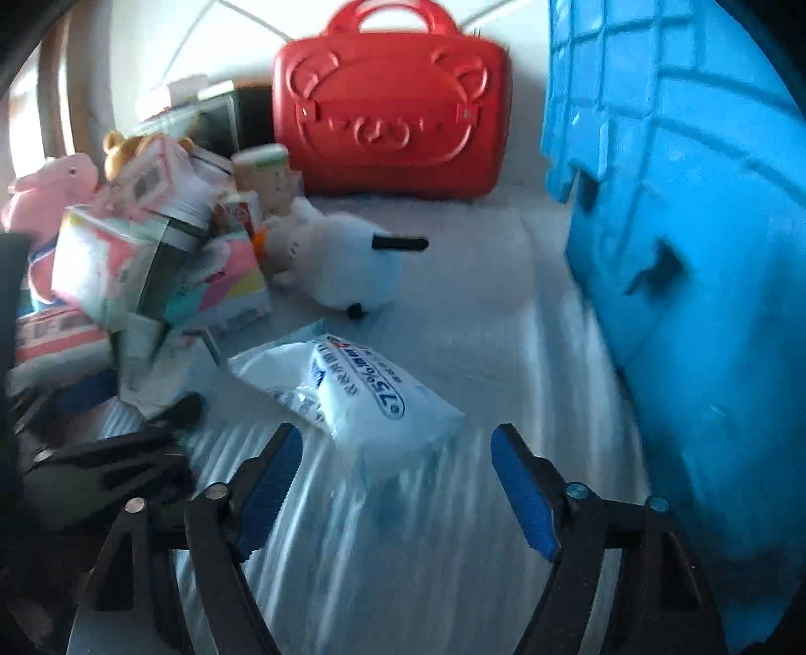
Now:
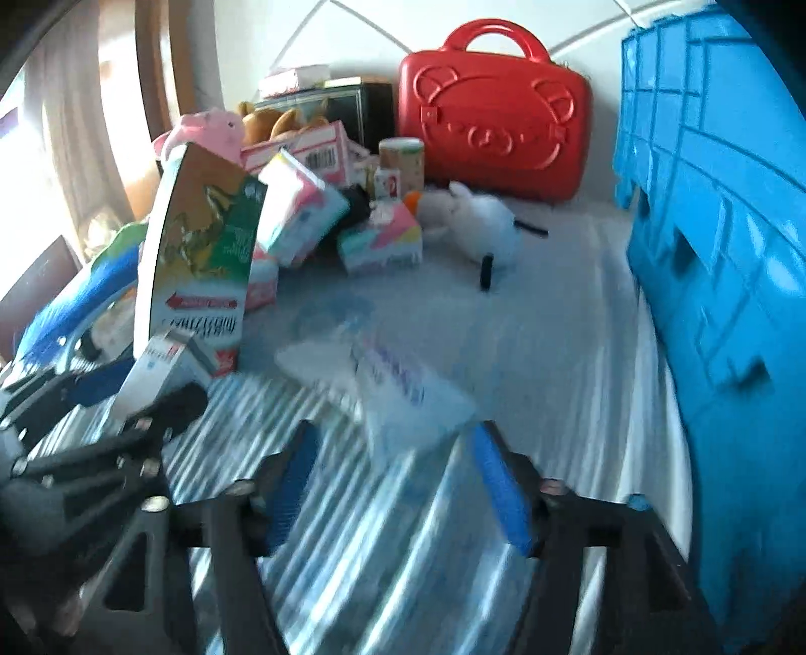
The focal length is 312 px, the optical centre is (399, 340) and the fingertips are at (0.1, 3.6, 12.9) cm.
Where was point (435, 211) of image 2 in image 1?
[280, 247]
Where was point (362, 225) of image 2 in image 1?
[191, 279]
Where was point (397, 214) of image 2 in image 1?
[232, 257]
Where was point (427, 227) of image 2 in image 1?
[275, 268]
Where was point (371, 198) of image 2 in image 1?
[216, 234]
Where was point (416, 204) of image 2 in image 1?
[264, 236]
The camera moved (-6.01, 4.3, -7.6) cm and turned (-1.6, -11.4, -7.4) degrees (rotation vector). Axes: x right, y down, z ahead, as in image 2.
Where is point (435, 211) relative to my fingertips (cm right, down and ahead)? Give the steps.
In image 1: (280, 247)
Lens distortion: too large to triangulate
Depth ≈ 29.7 cm
Right of the camera ≈ 3.6 cm
Down from the camera ≈ -13.1 cm
Offset = (right, down, depth) - fingertips = (3.6, -13.1, 29.7) - (0.1, 3.6, 12.9) = (3.5, -16.7, 16.8) cm
Would the fingertips close on that exact spot? no
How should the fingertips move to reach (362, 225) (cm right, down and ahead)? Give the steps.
In image 1: (191, 279)
Lens distortion: too large to triangulate
Depth ≈ 26.3 cm
Right of the camera ≈ -3.3 cm
Down from the camera ≈ -10.3 cm
Offset = (right, down, depth) - fingertips = (-3.3, -10.3, 26.3) - (0.1, 3.6, 12.9) = (-3.4, -13.9, 13.4) cm
Would the fingertips close on that exact spot? no
